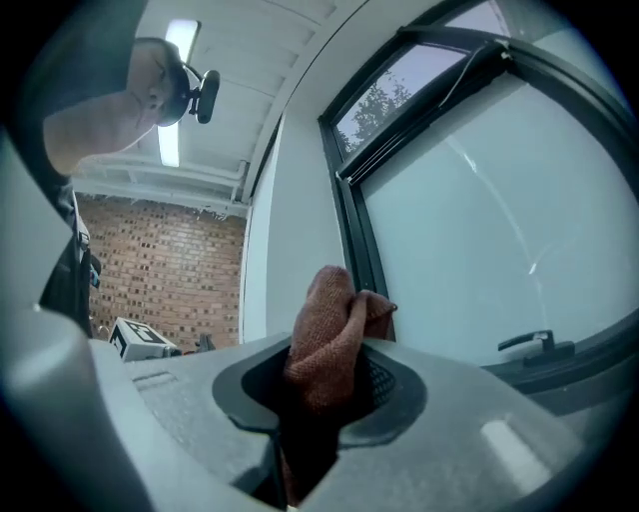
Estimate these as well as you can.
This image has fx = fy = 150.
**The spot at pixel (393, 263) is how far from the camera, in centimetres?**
It's 48 centimetres away.

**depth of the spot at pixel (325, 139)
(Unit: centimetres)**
Close to 85 centimetres.

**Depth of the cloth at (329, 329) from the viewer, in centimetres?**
8 centimetres, roughly.

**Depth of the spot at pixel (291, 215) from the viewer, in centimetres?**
It's 50 centimetres away.

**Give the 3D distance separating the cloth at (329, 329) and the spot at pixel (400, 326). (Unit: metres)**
0.46 metres or so.

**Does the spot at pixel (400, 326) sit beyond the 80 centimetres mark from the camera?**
no

